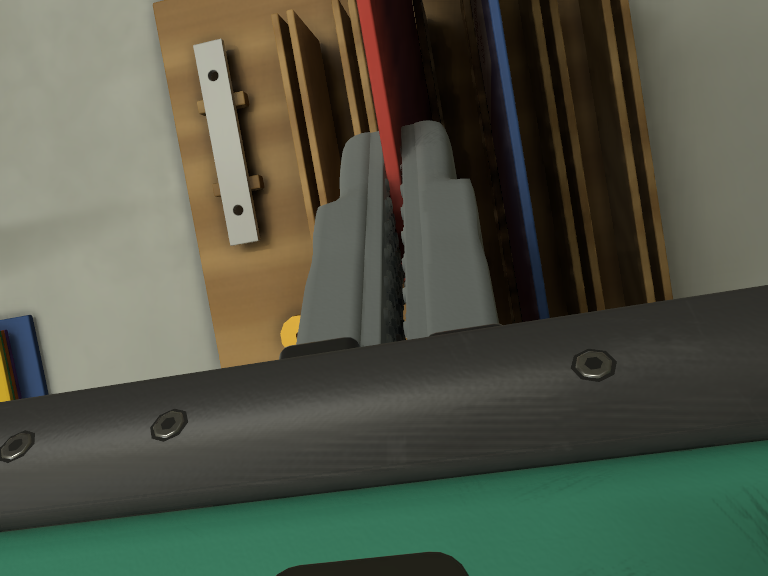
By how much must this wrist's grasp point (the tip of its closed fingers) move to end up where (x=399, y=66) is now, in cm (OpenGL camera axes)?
(0.0, 3.2, -2.5)

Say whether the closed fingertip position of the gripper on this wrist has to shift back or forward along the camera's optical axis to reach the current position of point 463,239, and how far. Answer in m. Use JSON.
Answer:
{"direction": "back", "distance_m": 0.047}

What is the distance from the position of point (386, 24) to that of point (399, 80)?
0.016 meters

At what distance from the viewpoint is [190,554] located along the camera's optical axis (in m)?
0.064

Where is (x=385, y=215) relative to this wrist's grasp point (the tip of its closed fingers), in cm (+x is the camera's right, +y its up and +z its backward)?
(-0.4, -1.7, 3.1)

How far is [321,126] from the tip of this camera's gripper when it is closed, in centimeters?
19.9

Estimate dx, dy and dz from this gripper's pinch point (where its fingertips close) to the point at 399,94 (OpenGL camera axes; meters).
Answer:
(0.000, 0.020, -0.009)

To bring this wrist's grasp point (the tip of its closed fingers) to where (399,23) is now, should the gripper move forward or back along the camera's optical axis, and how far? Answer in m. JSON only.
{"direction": "forward", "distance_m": 0.055}

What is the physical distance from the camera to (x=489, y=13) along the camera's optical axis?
0.527ft

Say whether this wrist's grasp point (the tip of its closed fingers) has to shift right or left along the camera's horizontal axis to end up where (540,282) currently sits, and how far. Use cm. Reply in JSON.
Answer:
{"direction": "right", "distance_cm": 3.5}

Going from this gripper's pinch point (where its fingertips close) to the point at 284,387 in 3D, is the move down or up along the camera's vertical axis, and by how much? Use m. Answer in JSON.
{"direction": "down", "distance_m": 0.043}

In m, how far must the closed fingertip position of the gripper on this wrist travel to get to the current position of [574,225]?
0.179

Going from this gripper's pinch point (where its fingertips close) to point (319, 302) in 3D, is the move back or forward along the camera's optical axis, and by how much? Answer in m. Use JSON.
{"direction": "back", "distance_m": 0.052}

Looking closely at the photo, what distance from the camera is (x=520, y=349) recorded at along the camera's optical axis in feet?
0.248

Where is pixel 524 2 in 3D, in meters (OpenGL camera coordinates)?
(0.073, 0.148, -0.336)

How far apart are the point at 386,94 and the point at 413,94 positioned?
3.66 inches

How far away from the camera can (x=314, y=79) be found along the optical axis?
13.83 inches

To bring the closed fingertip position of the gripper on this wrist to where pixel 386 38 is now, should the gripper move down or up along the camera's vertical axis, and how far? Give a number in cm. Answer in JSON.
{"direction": "up", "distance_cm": 3.1}

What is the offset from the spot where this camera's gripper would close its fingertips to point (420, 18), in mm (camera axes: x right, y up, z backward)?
(14, 102, -158)
